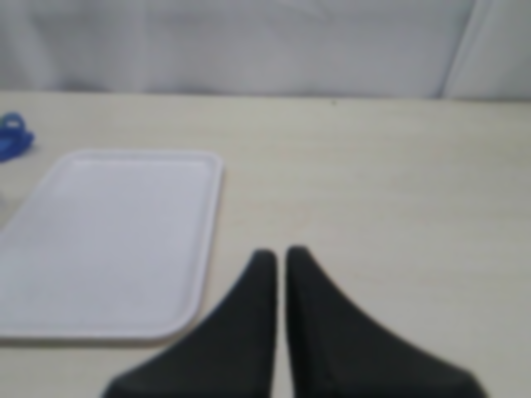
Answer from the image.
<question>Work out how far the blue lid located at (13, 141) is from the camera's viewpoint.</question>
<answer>The depth is 0.509 m.</answer>
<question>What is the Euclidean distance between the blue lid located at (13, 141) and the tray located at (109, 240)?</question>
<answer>Approximately 0.232 m.</answer>
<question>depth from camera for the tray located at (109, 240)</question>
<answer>I'd estimate 0.385 m.</answer>
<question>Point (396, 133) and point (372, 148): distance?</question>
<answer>My estimate is 0.064 m.</answer>
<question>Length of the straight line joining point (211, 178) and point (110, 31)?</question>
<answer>Roughly 0.332 m in a straight line.</answer>
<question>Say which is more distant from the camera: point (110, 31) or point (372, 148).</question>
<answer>point (110, 31)</answer>
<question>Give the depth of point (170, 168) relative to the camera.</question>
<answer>0.490 m, roughly.</answer>
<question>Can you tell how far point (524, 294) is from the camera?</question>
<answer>Approximately 0.349 m.</answer>
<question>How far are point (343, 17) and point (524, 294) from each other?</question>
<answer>It comes to 0.448 m.</answer>
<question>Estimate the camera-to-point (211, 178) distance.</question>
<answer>Looks like 0.471 m.</answer>
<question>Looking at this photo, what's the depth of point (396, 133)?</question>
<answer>Around 0.580 m.</answer>
